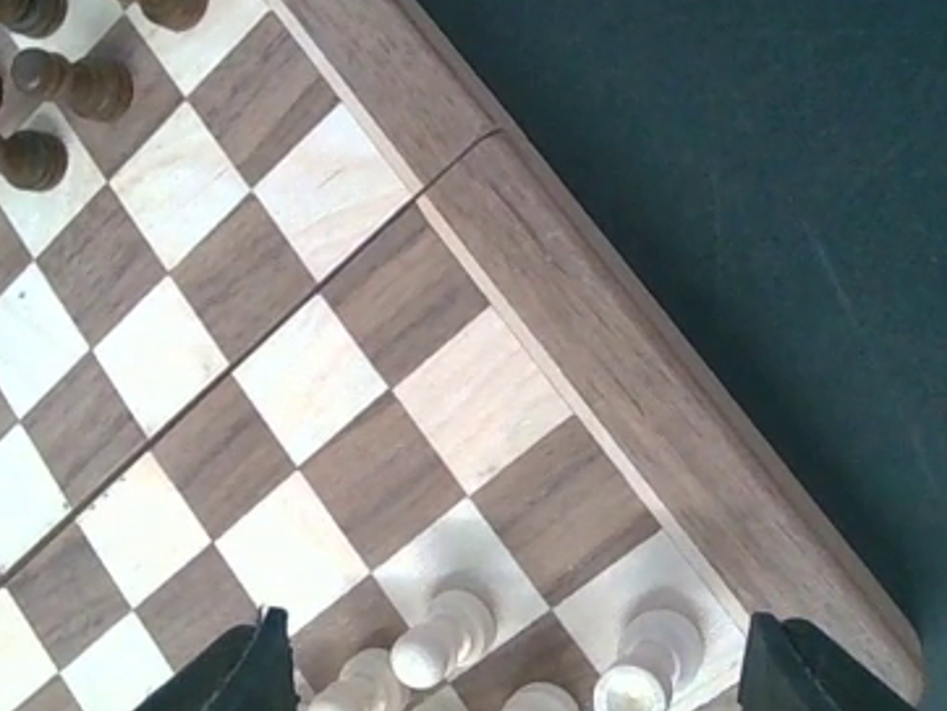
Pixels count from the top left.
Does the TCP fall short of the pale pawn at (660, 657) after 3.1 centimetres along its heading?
yes
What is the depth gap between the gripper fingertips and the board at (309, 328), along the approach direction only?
14.0 centimetres
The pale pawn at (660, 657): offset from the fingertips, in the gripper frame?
right 2.8 centimetres; down 7.0 centimetres; forward 7.5 centimetres
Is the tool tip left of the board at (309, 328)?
no
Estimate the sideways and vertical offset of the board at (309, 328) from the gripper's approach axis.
left 4.7 centimetres; down 3.4 centimetres
